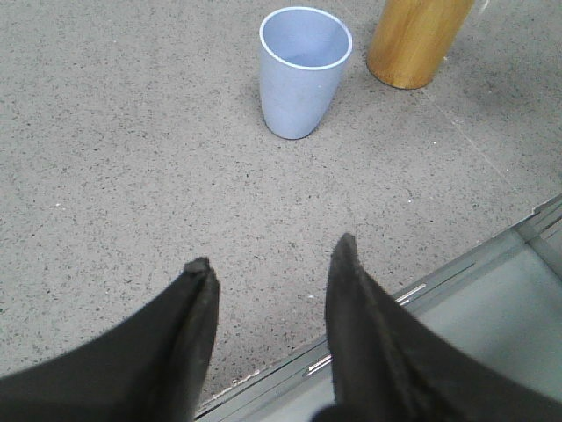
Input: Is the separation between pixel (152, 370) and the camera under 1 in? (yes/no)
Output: no
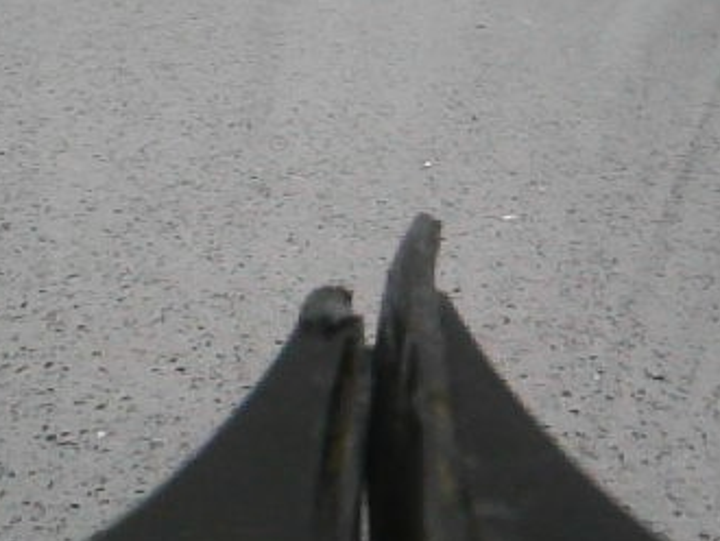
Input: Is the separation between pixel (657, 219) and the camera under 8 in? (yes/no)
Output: no
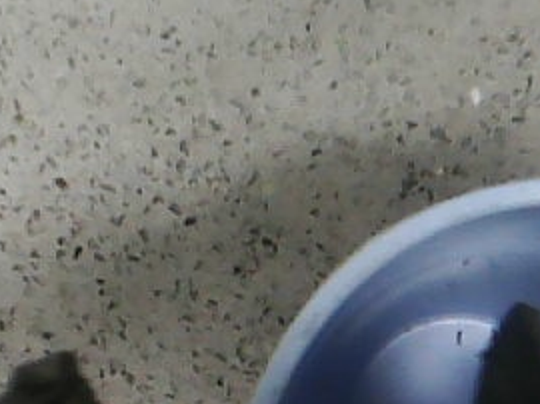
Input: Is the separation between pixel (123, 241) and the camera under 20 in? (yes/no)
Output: yes
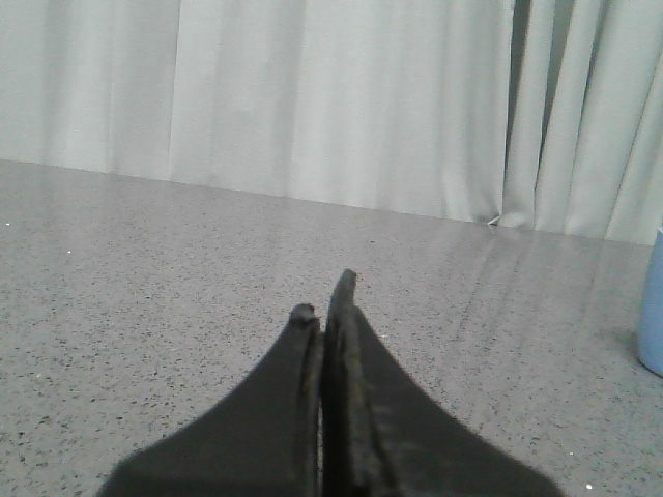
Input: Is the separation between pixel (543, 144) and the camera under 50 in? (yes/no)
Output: yes
